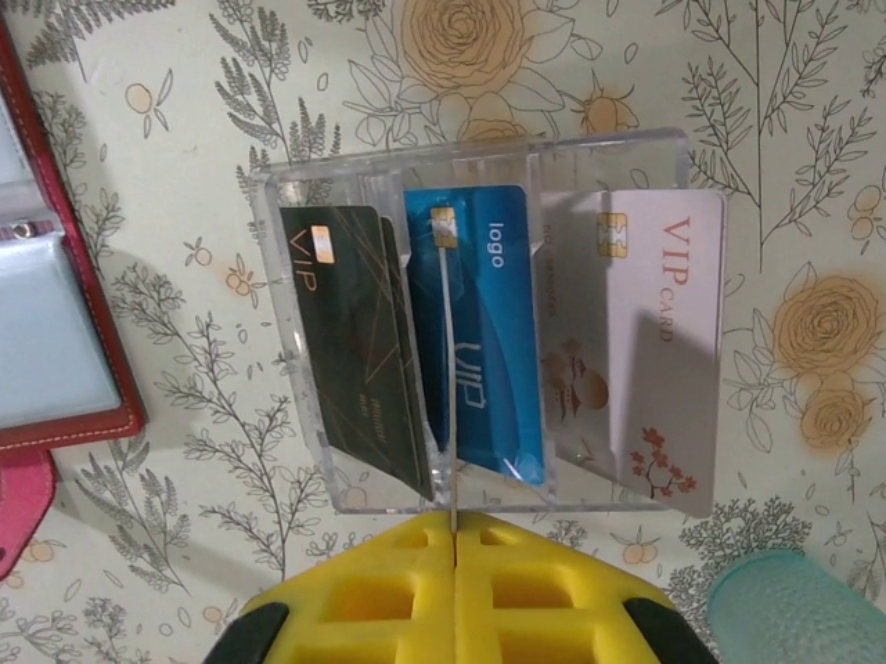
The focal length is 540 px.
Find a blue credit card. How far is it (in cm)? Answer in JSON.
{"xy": [490, 273], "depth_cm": 14.0}
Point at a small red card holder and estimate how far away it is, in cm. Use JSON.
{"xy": [118, 422], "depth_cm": 19.7}
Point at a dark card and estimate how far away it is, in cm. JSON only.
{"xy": [349, 307], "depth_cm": 15.2}
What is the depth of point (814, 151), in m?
0.184
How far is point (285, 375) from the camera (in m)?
0.201
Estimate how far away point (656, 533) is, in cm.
23.2
